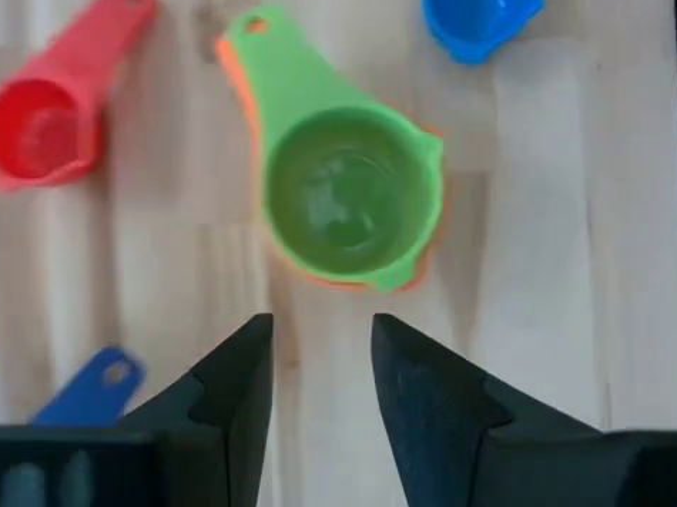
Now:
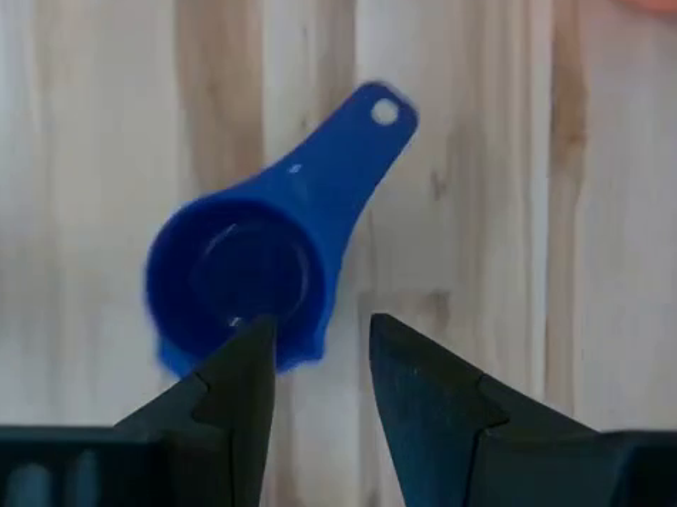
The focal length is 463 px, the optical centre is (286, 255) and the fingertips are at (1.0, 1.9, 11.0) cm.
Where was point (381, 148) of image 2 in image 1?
[113, 397]
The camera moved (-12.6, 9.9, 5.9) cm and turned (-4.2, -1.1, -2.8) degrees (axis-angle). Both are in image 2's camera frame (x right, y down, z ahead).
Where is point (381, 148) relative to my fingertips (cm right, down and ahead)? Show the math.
In image 1: (113, 397)
Lens distortion: small
Corrected for the turn = (113, 397) rotated by (4.2, 1.1, 2.8) degrees = (120, 352)
Parallax in x = 120 - 381 = -261 px
Pixels from centre = 120 - 286 = -166 px
Depth = (focal length · move right - pixels from centre · move ahead) / parallax = (463 · (-12.6) - (-166) · 5.9) / (-261) = (-5833.8 - (-979.4)) / (-261) = -4854.4 / (-261) = 18.6 cm
Right of the camera = (x - centre x) · depth / focal length = (381 - 286) · 18.6 / 463 = 3.8 cm
Down from the camera = (y - centre y) · depth / focal length = (148 - 255) · 18.6 / 463 = -4.3 cm
Offset = (right, down, depth) - fingertips = (3.8, -4.3, 18.6) - (1.0, 1.9, 11.0) = (2.8, -6.2, 7.6) cm
Between the fingers? no
